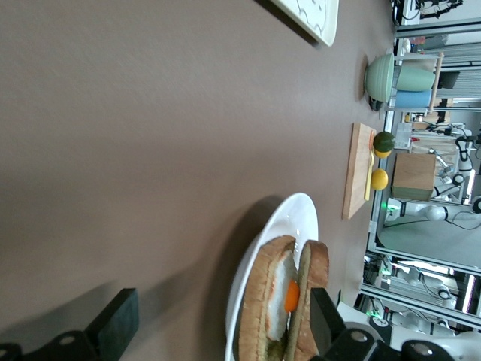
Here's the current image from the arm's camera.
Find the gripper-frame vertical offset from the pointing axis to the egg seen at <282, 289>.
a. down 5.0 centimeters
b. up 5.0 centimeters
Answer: a
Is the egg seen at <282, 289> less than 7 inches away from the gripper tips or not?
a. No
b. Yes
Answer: b
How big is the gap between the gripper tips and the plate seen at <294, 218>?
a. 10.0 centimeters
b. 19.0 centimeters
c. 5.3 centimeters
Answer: b
